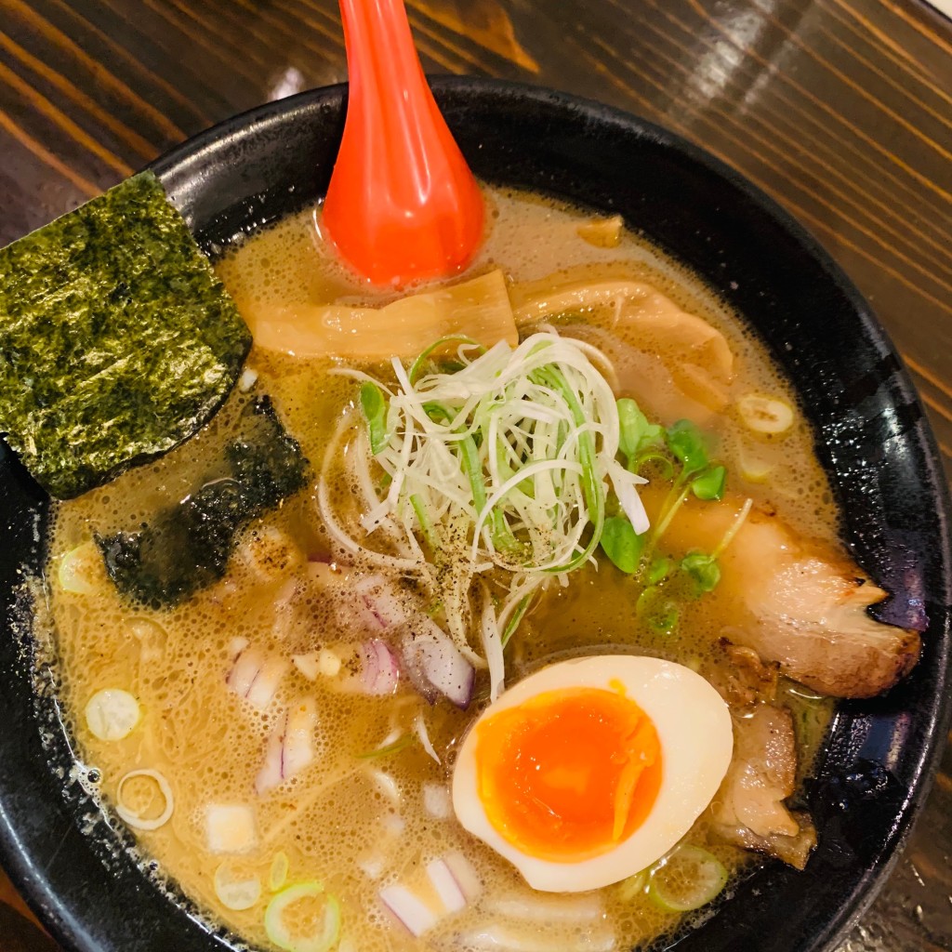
the shredded white scallion at (483,477) ↔ the diced red onion at (288,747) distance:
66 mm.
the soft-boiled egg half width across:
41 mm.
true width of the sliced green onion ring at (686,879):
12 mm.
grip width for the shredded white scallion:
61 mm.
the diced red onion at (288,747) real width:
10 mm.
the diced red onion at (288,747) longest dimension:
22 mm.
